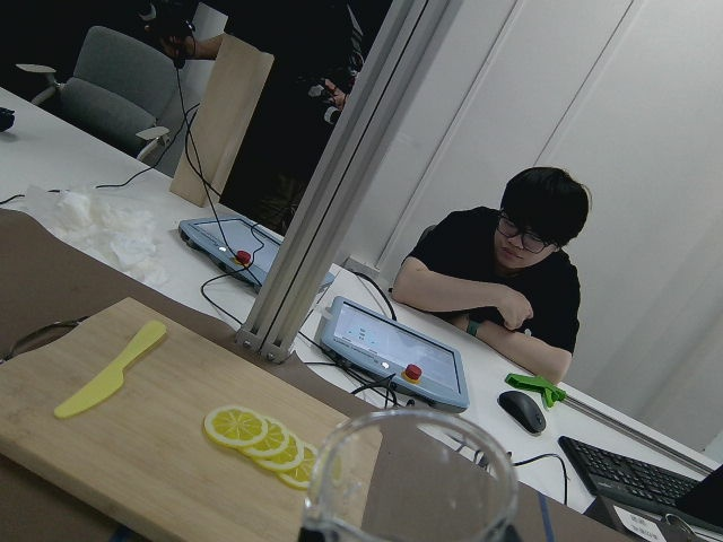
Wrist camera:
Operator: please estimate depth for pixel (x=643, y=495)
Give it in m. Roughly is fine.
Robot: ~0.97 m
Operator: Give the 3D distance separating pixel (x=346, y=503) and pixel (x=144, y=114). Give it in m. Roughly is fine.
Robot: ~2.45 m
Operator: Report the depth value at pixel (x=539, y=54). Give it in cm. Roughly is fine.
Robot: ~222 cm
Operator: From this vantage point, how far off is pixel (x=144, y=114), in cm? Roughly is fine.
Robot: ~230 cm
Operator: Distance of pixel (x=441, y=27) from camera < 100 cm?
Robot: Yep
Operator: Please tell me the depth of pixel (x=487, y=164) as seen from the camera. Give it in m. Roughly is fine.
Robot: ~2.39 m
